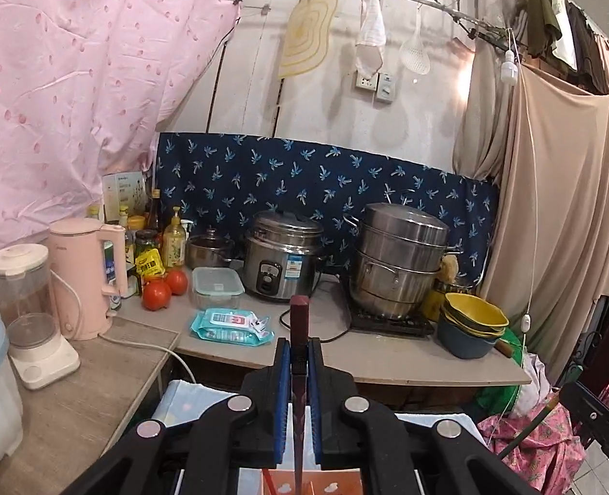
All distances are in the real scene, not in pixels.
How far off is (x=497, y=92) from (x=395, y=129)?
0.523 meters

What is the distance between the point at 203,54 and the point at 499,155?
129.4 centimetres

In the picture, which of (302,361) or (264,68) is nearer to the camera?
(302,361)

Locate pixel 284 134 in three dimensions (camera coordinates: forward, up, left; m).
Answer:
(1.163, 0.466, 0.080)

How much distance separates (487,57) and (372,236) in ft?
3.396

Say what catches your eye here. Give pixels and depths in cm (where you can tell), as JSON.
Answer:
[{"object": "rice cooker", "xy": [283, 264], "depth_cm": 88.4}, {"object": "counter", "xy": [395, 356], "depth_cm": 74.7}, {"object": "dark red chopstick", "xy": [299, 313]}]

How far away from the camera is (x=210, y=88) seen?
1.100 metres

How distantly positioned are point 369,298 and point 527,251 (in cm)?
77.0

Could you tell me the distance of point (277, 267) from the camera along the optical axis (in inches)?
34.75

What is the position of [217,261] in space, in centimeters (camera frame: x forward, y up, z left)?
(103.9, -4.7, 31.4)

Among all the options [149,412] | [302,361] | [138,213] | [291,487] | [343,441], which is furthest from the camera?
[138,213]

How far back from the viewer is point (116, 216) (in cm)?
89.0

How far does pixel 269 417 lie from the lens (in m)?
0.072

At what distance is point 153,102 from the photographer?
0.849 meters

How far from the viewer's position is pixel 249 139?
106.2cm

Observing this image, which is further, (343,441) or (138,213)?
(138,213)

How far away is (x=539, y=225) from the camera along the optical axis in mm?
963

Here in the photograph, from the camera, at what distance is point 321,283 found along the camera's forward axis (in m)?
1.165
